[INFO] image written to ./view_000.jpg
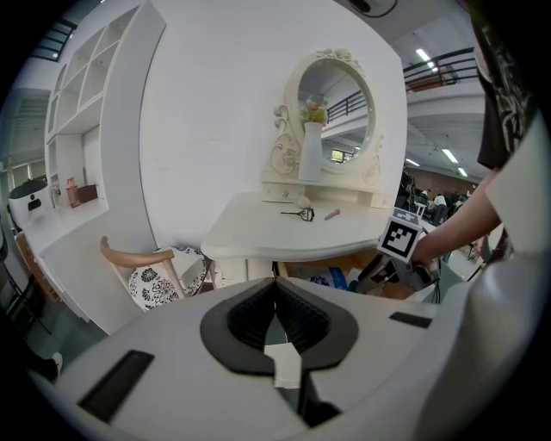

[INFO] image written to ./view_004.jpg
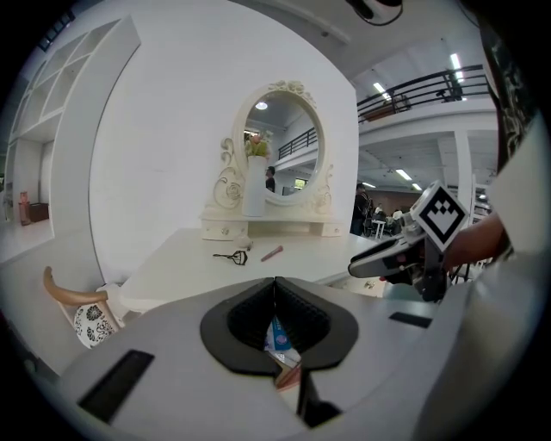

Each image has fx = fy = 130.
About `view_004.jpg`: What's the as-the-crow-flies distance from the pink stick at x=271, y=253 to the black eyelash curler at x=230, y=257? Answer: about 4.9 inches
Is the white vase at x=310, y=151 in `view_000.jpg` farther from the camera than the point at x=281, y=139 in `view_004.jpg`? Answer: no
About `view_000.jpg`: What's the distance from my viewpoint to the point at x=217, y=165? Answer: about 22.0 inches
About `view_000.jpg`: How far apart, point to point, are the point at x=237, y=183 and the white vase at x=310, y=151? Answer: about 14.1 inches
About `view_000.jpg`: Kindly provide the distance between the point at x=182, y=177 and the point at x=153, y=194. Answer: about 8.5 inches
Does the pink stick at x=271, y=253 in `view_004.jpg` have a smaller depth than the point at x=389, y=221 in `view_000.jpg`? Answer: no
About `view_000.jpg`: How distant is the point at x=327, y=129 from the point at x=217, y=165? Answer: about 22.9 inches
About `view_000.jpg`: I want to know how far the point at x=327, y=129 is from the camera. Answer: about 22.4 inches
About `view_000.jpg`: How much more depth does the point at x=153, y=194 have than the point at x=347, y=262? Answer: about 6.4 inches
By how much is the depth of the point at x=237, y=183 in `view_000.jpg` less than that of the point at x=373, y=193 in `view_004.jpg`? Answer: 174.0 inches
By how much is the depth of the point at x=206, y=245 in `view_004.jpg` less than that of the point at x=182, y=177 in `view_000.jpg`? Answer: 6.3 inches
